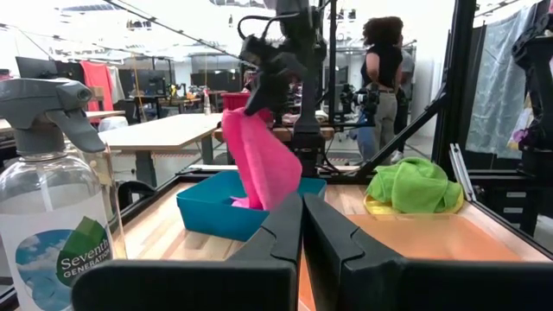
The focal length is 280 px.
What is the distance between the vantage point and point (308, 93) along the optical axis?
748 millimetres

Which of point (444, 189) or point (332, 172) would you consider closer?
point (444, 189)

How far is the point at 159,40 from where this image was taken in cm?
510.9

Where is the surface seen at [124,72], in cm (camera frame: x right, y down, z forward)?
(-277.9, -153.7, 502.8)

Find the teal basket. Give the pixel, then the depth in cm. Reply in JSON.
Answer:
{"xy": [216, 210], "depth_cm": 47.2}

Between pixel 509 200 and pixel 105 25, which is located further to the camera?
pixel 105 25

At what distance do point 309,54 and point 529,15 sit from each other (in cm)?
312.6

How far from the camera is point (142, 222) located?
57.1 cm

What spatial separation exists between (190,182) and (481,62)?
384.7 cm

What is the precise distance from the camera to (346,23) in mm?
5177

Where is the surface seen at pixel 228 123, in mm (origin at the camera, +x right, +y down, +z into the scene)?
(-87, -61, 488)

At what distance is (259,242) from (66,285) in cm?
25.6

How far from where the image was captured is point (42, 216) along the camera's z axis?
0.218m

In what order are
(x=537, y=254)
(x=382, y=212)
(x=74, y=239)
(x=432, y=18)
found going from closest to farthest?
(x=74, y=239) < (x=537, y=254) < (x=382, y=212) < (x=432, y=18)

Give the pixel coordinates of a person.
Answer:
(382,82)

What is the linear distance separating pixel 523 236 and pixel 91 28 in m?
6.137

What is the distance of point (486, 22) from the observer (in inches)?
126.81

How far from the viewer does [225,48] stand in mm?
5385

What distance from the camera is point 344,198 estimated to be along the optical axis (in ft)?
2.202
